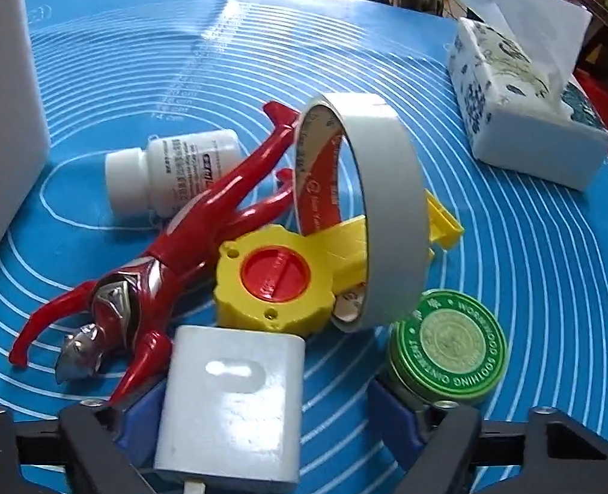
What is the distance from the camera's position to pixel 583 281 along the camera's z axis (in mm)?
216

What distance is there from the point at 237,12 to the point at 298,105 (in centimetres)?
17.2

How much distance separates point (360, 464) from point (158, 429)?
0.075 meters

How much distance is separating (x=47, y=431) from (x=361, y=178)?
0.104 metres

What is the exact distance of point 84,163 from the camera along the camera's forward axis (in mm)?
229

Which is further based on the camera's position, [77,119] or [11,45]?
[77,119]

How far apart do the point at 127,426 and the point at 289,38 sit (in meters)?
0.336

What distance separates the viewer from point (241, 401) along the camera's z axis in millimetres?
118

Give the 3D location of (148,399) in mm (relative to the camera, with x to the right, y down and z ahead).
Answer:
(-42, 41, 112)

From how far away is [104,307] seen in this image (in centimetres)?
15.3

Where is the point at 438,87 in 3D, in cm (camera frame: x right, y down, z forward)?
(10.5, -12.5, 32.5)

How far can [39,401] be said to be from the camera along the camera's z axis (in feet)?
0.473

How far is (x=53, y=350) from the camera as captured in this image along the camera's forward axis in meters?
0.159

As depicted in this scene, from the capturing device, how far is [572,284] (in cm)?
21.3

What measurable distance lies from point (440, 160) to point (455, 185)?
2.2 centimetres

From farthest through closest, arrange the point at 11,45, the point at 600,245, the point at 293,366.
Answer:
the point at 600,245 → the point at 11,45 → the point at 293,366

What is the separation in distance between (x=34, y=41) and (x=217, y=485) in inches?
16.20

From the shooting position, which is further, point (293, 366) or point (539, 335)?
point (539, 335)

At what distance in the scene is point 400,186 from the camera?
0.422 feet

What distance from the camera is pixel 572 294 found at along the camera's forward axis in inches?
8.21

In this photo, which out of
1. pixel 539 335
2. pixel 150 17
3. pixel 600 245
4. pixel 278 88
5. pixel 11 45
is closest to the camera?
pixel 11 45

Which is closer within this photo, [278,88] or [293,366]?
[293,366]

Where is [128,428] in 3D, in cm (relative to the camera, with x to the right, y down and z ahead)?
(-4.2, 4.3, 9.7)
